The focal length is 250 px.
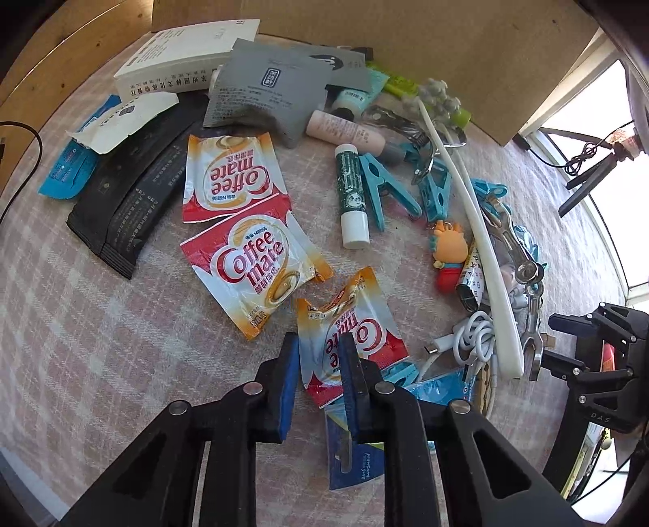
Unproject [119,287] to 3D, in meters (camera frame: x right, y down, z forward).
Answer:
(-0.118, 0.007, 0.111)

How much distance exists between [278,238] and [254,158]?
0.175ft

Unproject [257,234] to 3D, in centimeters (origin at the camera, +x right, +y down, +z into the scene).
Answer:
(-3.3, -2.1, 12.9)

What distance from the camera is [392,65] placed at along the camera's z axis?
0.649 ft

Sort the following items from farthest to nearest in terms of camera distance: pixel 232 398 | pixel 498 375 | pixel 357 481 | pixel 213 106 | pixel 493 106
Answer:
pixel 493 106, pixel 498 375, pixel 213 106, pixel 357 481, pixel 232 398

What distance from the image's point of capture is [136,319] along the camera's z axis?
0.363 ft

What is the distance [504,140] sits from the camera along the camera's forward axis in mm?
217

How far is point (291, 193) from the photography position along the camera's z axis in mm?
146

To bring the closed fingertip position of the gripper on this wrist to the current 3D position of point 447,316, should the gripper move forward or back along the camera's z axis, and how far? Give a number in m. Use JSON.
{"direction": "forward", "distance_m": 0.019}

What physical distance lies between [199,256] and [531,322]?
239mm

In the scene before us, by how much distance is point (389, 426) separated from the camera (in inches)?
2.42

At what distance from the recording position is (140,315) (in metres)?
0.11

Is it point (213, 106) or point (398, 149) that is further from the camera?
point (398, 149)

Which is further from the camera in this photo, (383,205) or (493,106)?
(493,106)

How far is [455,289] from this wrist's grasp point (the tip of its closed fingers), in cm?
8.3

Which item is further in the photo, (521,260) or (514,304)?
(514,304)

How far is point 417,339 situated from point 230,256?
0.12m

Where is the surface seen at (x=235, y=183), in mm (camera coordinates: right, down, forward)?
(-49, -53, 132)

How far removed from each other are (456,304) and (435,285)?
2.1 centimetres

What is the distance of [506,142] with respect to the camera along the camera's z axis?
21.9cm

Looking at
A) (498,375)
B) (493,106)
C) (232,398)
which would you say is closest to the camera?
(232,398)

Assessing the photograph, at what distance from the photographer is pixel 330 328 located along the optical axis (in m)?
0.12

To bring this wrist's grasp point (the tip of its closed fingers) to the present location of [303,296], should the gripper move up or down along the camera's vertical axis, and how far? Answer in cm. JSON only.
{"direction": "up", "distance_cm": 2.3}

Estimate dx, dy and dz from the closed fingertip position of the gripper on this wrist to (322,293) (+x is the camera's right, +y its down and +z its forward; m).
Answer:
(0.002, -0.024, 0.006)

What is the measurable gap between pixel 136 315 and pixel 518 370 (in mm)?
225

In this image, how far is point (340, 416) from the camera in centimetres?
10.1

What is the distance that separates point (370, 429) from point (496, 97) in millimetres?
335
